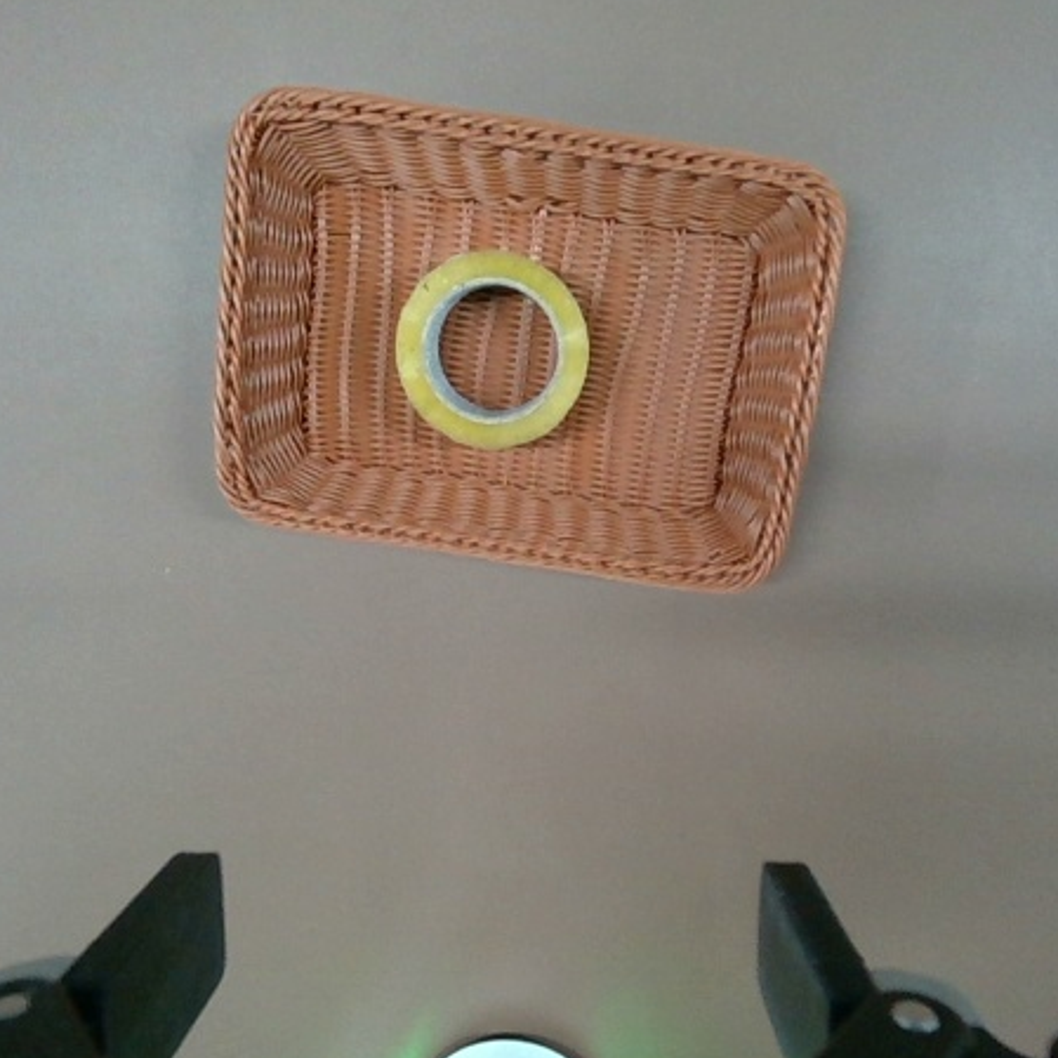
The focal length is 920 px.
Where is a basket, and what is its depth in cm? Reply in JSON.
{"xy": [519, 130], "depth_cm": 49.6}
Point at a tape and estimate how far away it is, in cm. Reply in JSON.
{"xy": [496, 352], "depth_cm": 58.1}
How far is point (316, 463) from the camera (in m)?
0.60
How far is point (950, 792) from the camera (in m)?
0.65
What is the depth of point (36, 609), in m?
0.63
